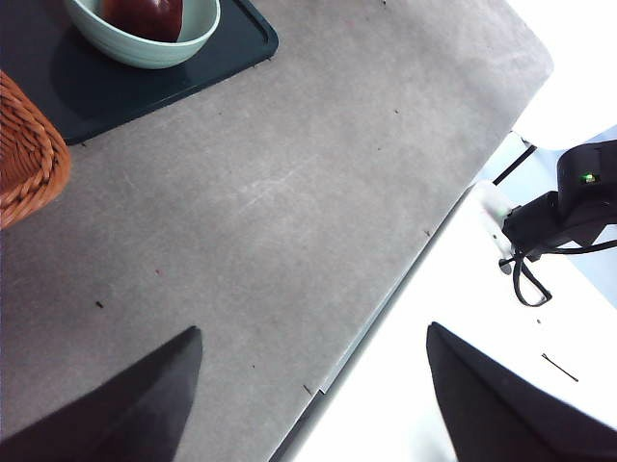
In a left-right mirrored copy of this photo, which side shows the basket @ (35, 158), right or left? Right
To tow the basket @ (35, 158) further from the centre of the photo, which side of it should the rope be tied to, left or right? Left
